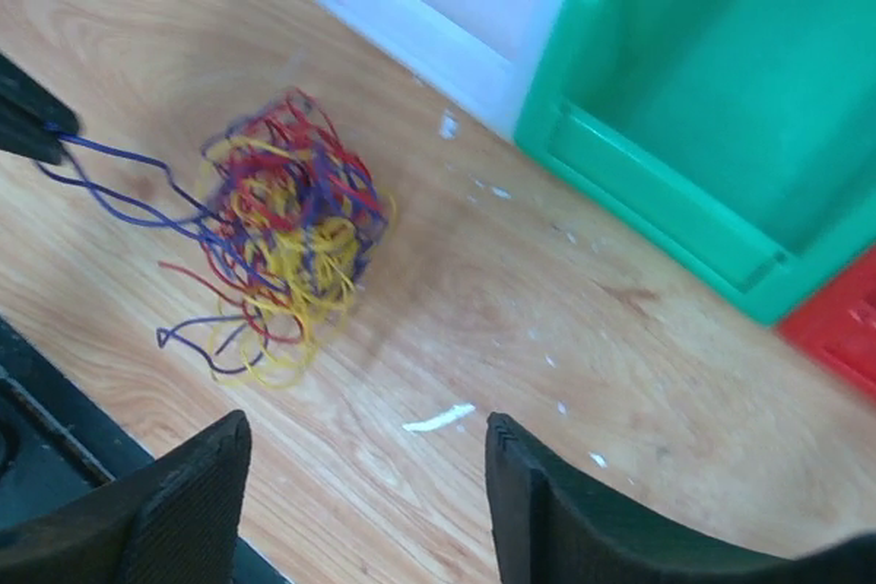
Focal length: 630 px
Lining my fingers up with the red plastic bin @ <857, 324> takes a sideways move of 15.5 centimetres to the right.
Looking down the gripper's axis, the fingertips are behind the red plastic bin @ <857, 324> by 5.4 centimetres.
The distance from the fingertips to the green plastic bin @ <758, 123> is 21.5 centimetres.
